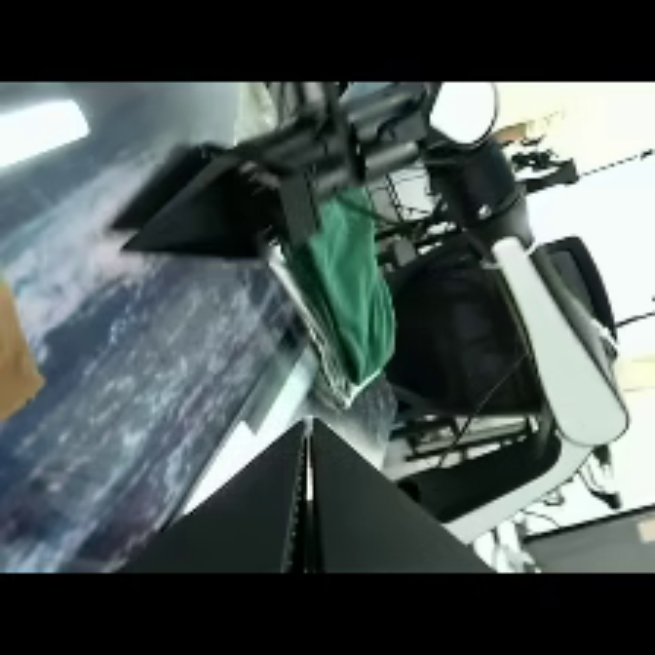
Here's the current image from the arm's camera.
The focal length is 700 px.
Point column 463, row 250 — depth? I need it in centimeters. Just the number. 172.9
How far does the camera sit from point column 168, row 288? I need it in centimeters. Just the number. 73.9
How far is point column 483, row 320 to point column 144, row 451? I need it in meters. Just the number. 1.218
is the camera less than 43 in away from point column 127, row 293 yes
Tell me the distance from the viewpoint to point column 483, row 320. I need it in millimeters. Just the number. 1703
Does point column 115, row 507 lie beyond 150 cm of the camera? no
